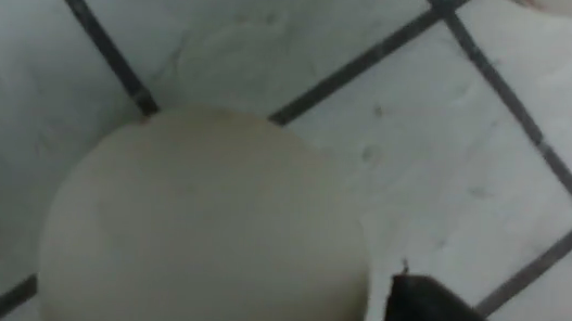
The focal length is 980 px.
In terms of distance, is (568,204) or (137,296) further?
(568,204)

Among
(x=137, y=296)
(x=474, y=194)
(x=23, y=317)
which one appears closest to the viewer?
(x=137, y=296)

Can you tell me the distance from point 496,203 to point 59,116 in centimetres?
6.7

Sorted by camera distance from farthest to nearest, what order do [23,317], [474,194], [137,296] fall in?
[474,194] > [23,317] > [137,296]

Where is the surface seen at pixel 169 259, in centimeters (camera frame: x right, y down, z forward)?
(-1.3, 1.1, 11.1)

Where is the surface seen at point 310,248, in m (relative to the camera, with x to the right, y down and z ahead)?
(0.003, 0.010, 0.115)

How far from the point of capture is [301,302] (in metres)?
0.112

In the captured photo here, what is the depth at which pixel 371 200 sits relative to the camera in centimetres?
14.9

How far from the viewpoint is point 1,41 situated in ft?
0.453

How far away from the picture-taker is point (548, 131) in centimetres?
15.9

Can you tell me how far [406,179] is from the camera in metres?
0.151

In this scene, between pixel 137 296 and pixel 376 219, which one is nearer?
pixel 137 296

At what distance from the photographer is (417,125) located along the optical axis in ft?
0.503

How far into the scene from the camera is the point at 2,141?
0.136m

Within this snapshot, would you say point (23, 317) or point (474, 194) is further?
point (474, 194)

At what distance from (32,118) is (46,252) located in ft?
0.090

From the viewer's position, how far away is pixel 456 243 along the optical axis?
0.498 feet

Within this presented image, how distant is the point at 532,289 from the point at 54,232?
75mm

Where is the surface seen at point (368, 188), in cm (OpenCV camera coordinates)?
(1.2, 0.4, 15.0)

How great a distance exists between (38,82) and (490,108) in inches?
2.73

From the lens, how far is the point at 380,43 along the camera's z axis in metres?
0.154
